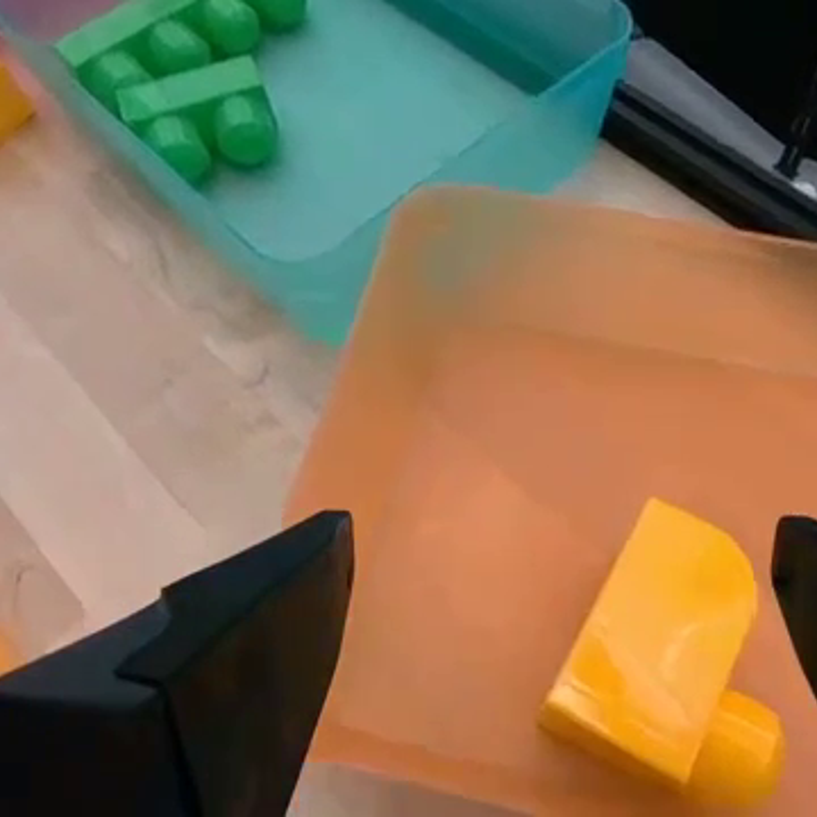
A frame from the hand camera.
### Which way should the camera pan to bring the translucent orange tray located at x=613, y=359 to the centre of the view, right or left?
Right

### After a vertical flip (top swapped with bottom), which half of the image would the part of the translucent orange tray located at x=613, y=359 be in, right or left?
Right

